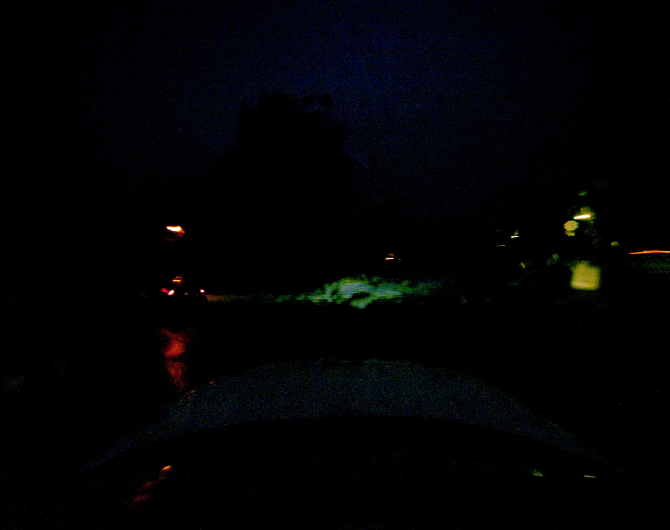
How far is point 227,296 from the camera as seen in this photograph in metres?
18.0

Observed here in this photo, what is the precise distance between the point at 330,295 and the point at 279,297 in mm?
3136

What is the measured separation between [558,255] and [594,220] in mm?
9208

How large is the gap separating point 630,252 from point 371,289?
60.7ft

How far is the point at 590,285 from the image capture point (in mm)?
10857

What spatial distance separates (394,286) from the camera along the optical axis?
14.1m

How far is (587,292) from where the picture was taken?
360 inches

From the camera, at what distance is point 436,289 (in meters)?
13.1

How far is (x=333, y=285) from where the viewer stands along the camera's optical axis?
640 inches

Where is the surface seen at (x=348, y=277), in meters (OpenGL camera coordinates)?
(0.56, -0.88, -16.44)

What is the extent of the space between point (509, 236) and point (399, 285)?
28576 mm

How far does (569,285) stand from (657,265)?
11665 millimetres

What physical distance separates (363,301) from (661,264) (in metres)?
20.5

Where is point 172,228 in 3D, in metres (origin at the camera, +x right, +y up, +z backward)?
(-15.24, 3.15, -22.88)

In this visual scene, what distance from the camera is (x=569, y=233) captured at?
4876 centimetres

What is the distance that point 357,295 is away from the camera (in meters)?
12.3

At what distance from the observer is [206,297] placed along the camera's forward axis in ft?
35.5

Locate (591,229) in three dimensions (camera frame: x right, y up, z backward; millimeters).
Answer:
(39499, 5240, -39371)
